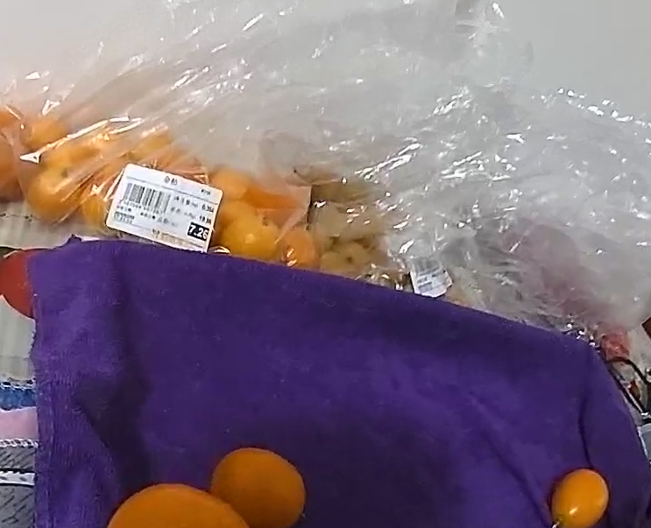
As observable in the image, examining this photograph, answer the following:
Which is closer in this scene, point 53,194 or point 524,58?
point 53,194

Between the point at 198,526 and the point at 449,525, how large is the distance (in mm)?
163

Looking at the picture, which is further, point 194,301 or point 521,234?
point 521,234

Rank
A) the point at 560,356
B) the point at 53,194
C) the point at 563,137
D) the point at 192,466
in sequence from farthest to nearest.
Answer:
the point at 560,356 → the point at 563,137 → the point at 53,194 → the point at 192,466

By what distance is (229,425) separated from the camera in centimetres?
21.0

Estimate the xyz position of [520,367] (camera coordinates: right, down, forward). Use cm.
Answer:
(12.6, 5.7, 32.5)

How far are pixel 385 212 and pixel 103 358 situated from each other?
19.2 cm

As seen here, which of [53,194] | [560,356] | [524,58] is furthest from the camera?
[524,58]

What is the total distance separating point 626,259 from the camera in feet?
1.05

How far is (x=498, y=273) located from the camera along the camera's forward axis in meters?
0.32

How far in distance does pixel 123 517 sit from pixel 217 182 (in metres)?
0.21

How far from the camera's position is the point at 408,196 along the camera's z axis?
1.033ft

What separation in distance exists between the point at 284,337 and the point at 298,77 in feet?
0.48

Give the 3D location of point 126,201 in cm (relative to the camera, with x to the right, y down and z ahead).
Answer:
(-10.0, -3.5, 26.6)

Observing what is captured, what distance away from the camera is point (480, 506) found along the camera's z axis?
9.48 inches

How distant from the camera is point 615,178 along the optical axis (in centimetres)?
29.2

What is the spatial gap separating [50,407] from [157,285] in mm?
90

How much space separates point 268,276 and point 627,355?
13.58 inches

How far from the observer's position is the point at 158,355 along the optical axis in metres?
0.21

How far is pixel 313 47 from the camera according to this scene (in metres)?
0.29

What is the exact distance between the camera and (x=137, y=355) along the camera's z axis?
201 millimetres

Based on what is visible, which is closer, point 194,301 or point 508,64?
point 194,301

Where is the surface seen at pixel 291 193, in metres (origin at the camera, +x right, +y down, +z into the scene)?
(-0.018, -0.041, 0.313)
